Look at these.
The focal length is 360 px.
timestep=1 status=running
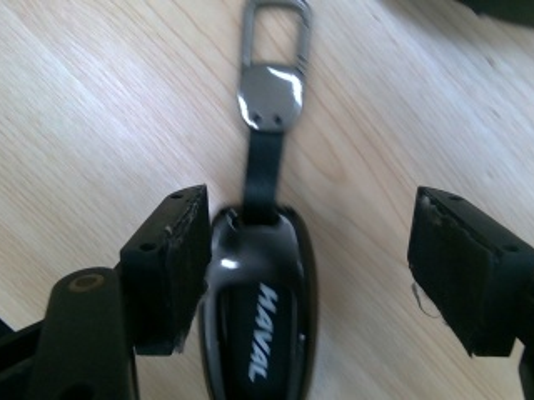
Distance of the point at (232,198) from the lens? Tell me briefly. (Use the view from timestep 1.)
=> Looks like 5.1 inches.
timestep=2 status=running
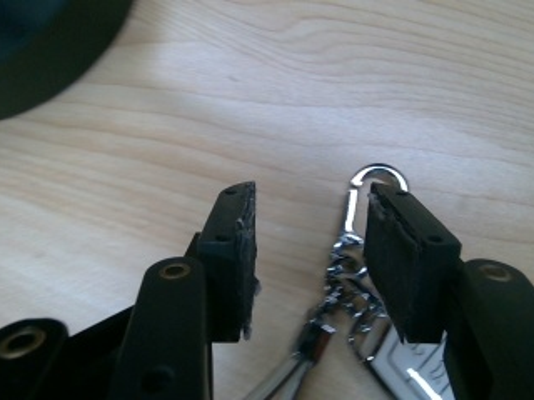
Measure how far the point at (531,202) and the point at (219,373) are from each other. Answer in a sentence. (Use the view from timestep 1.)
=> I get 4.8 inches.
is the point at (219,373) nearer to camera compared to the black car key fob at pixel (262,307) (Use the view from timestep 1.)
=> no
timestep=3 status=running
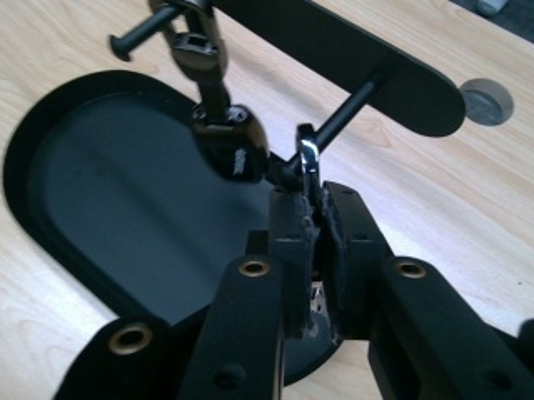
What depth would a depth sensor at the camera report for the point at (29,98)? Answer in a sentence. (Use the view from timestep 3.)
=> It's about 13.2 inches away.
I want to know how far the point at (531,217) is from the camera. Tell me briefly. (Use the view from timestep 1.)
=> About 4.8 inches from the camera.
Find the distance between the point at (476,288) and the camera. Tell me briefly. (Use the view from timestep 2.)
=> Approximately 2.5 inches.
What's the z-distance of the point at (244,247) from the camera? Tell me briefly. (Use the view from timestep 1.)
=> Looks like 4.0 inches.
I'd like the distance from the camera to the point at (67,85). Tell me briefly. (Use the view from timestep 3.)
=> Somewhere near 11.9 inches.
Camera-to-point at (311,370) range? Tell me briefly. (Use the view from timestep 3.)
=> Maybe 9.5 inches.
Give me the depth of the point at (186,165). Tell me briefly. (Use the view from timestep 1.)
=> Around 5.1 inches.
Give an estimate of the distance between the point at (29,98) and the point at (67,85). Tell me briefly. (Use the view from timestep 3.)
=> 2.5 inches or so.
